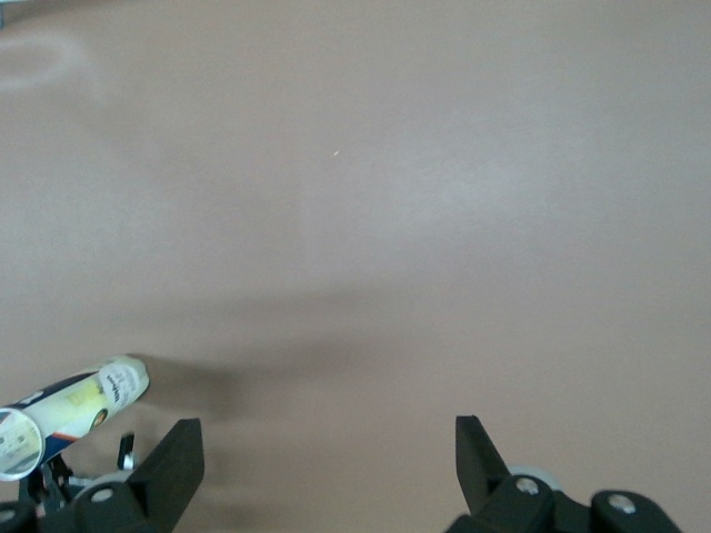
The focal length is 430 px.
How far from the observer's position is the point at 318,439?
62.4 cm

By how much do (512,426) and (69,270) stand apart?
683 mm

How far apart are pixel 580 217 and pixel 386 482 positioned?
46.2 centimetres

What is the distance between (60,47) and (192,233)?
1.066ft

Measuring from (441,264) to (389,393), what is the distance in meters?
0.197

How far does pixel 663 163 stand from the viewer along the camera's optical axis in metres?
0.559

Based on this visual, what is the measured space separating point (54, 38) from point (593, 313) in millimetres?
847

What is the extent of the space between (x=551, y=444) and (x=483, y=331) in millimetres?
188

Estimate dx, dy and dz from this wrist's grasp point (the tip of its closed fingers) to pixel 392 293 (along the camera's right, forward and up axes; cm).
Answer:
(5.9, 43.6, 2.4)

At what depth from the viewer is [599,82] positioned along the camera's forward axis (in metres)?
0.557

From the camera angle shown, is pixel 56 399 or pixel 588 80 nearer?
pixel 56 399

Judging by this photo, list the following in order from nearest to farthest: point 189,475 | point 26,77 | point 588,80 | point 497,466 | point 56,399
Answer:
1. point 497,466
2. point 189,475
3. point 56,399
4. point 588,80
5. point 26,77

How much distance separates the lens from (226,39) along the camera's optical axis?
0.589 meters

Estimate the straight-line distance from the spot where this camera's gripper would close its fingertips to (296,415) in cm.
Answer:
49.2

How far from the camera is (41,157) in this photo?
62.2cm

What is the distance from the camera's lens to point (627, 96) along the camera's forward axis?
0.556 metres

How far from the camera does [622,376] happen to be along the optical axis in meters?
0.585

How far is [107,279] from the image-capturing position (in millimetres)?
629

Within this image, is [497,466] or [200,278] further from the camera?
[200,278]

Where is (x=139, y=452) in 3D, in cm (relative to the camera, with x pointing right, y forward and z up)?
(-33.2, 64.8, -28.0)

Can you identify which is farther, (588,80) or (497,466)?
(588,80)

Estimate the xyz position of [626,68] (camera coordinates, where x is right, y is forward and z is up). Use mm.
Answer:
(348, 553, 260)

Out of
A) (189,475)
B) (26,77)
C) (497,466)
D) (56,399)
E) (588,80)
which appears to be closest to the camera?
(497,466)

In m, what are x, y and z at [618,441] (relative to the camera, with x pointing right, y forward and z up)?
(0.362, 0.592, -0.241)

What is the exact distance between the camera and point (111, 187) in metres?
0.618

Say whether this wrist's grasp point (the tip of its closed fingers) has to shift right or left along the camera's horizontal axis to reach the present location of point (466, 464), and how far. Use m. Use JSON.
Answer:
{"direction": "right", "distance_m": 0.045}

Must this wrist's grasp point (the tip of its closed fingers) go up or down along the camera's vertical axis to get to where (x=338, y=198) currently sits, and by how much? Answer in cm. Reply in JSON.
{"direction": "up", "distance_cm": 15.7}
